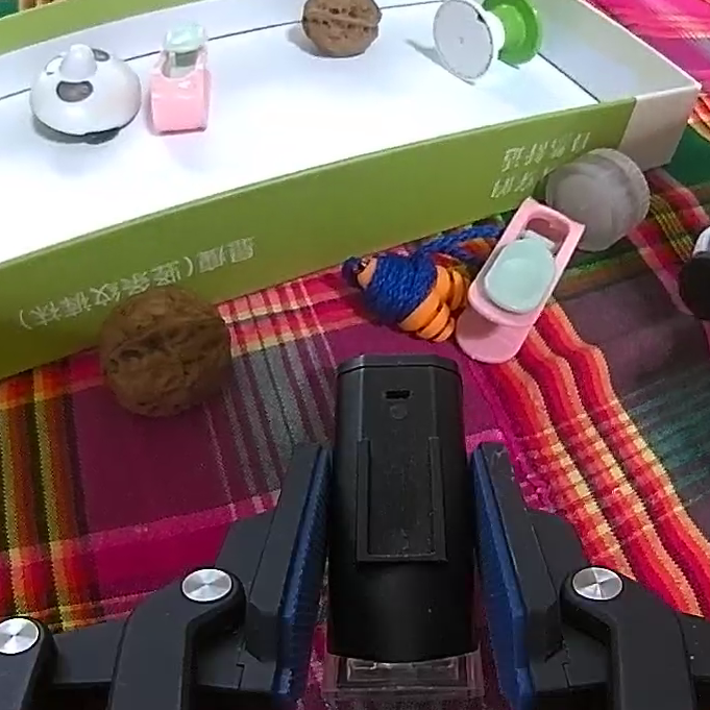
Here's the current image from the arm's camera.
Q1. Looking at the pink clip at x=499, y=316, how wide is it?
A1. 1.6 centimeters

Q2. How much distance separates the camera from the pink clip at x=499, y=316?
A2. 14.3 centimeters

